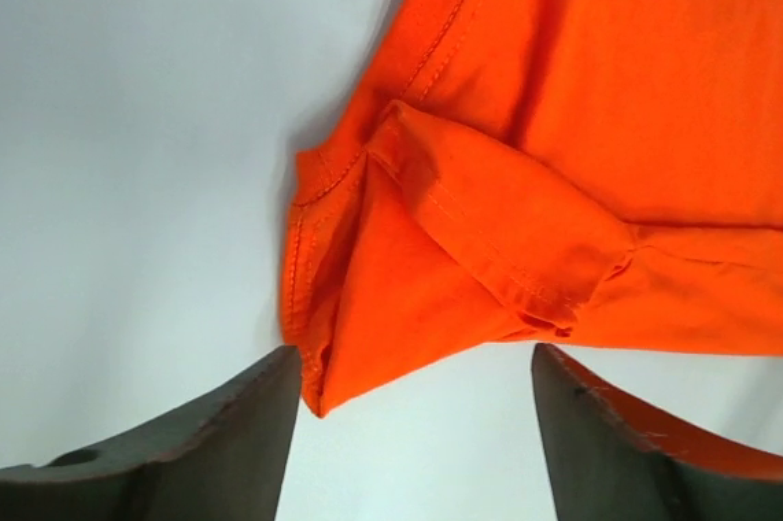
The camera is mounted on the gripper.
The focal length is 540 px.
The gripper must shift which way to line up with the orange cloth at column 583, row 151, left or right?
Right!
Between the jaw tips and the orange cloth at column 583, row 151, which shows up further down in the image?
The jaw tips are further down in the image.
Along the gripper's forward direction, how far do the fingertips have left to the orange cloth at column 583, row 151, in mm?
About 144 millimeters, forward only.
